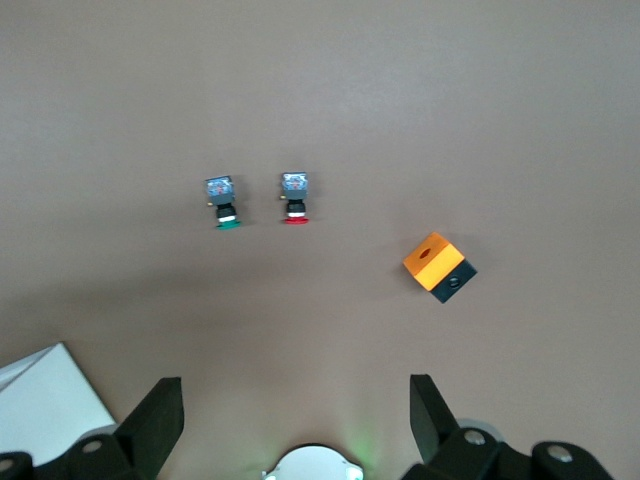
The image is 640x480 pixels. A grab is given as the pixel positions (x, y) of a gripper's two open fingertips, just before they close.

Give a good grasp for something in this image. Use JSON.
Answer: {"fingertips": [[416, 283], [462, 250]]}

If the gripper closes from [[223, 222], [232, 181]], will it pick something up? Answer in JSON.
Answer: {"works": false, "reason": "too_narrow"}

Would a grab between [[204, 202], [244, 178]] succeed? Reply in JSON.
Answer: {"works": true}

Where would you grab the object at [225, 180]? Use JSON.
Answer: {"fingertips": [[209, 205], [243, 197]]}

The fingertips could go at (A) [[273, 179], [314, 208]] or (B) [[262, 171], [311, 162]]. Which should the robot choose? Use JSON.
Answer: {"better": "A", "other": "slips"}

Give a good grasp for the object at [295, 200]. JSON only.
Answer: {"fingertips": [[278, 197], [313, 196]]}

